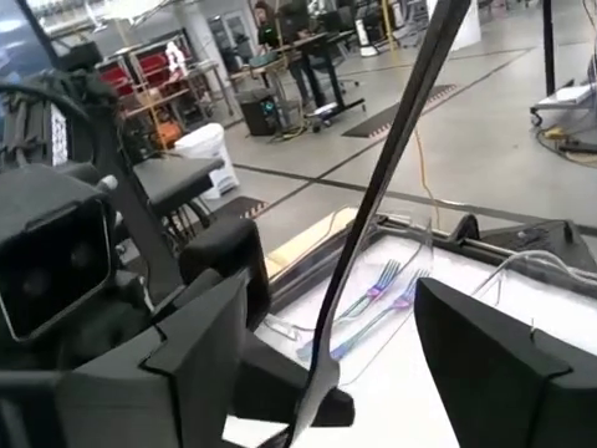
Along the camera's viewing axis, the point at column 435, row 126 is 359 cm out.
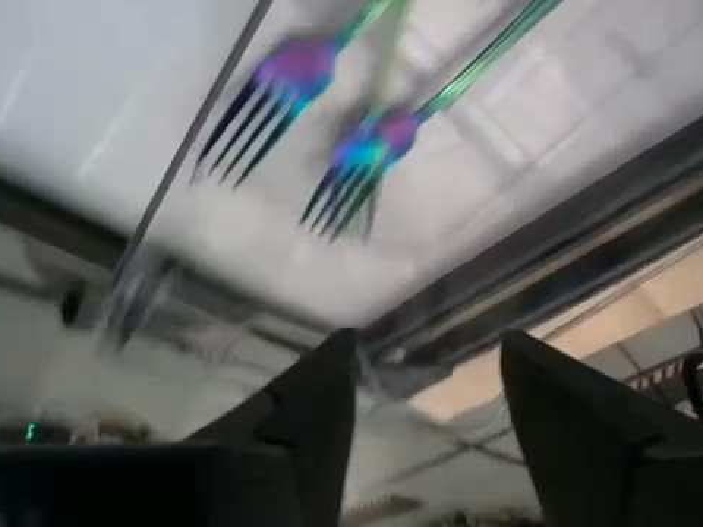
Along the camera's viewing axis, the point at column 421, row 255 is 31 cm out.
